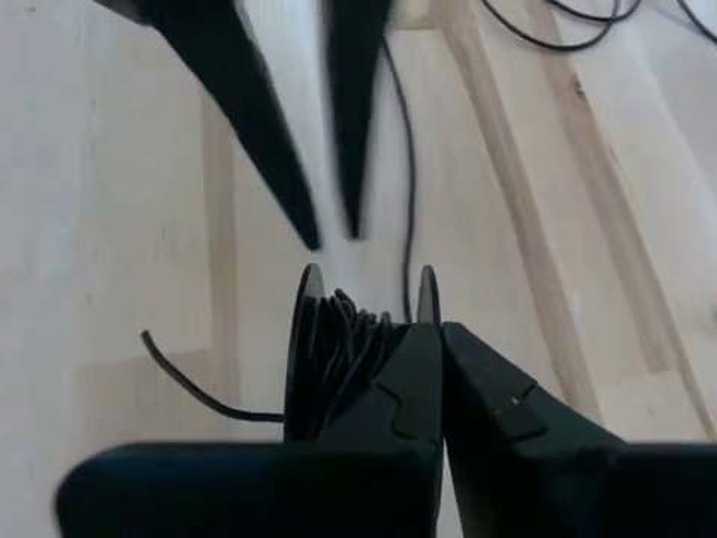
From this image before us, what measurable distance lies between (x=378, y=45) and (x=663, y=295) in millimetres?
158

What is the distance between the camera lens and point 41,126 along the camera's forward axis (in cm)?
19.1

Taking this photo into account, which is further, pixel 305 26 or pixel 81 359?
pixel 305 26

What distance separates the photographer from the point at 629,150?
0.699 feet

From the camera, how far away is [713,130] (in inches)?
8.75

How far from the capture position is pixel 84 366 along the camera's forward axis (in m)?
0.16

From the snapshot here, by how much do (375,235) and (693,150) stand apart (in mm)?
162

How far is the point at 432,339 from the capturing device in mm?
92

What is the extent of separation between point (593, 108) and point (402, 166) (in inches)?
3.99

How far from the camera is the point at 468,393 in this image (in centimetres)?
7.5

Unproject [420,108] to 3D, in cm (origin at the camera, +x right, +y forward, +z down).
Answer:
(2.8, 21.0, -7.1)

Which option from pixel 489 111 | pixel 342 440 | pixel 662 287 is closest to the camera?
pixel 342 440

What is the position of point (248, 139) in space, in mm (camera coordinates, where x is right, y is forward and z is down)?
(-25, 112, -30)

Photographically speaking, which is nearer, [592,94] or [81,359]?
[81,359]

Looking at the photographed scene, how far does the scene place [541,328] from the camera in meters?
0.18

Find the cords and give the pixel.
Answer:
[342,351]

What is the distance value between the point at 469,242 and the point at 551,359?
5.4 centimetres

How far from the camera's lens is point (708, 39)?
9.60 inches
